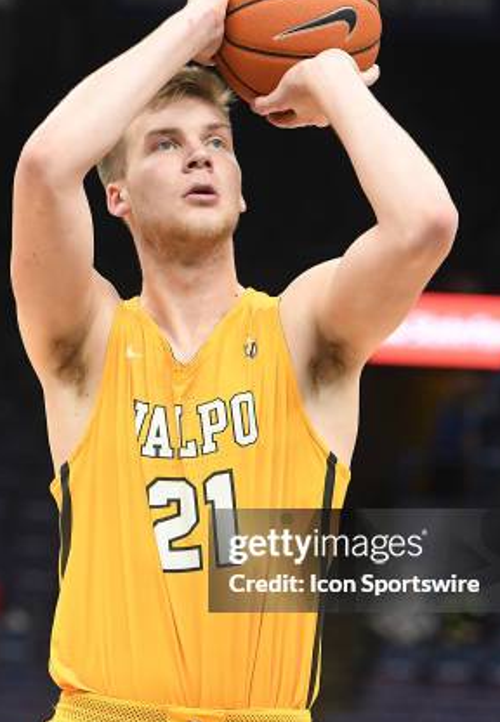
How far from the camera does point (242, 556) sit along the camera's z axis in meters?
5.68

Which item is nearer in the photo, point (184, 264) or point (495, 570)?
point (184, 264)

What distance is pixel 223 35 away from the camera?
6.18 meters

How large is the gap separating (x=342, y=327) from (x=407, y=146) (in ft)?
1.24

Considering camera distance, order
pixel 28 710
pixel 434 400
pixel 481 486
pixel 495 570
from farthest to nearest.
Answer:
1. pixel 434 400
2. pixel 481 486
3. pixel 28 710
4. pixel 495 570

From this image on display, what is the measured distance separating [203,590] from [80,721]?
0.31 meters

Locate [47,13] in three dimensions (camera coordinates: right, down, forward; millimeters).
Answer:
(-2499, -4302, 41919)

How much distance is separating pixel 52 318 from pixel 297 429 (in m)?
0.47

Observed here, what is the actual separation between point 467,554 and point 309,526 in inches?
65.8

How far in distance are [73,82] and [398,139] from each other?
35170 mm

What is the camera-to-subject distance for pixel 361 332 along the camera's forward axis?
19.1 ft

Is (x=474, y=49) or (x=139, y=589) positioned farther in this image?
(x=474, y=49)

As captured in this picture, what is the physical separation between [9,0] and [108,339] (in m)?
26.0

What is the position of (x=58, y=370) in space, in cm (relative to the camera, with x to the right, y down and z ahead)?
(-34, 2, 599)

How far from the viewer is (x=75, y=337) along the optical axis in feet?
19.6

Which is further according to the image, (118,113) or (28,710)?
(28,710)

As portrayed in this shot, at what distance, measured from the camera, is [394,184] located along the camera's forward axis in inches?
219

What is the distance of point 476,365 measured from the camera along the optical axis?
37.1 m

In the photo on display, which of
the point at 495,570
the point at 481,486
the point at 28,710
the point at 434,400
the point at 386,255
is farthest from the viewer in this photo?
the point at 434,400

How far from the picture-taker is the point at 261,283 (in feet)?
122

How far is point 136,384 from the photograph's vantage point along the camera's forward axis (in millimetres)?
5949

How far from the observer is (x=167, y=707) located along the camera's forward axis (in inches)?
223

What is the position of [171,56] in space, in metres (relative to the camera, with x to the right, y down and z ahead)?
(-0.13, -0.51, 5.70)
